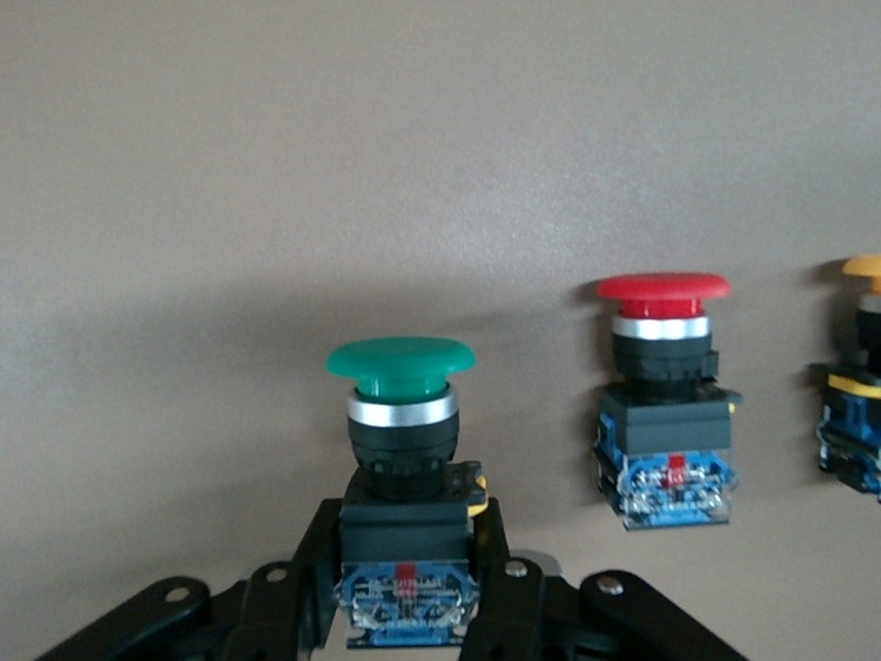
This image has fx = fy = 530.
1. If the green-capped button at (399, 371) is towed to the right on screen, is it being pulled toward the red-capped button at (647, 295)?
Yes
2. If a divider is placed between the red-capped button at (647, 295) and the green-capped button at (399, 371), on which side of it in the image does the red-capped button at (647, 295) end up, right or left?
Right
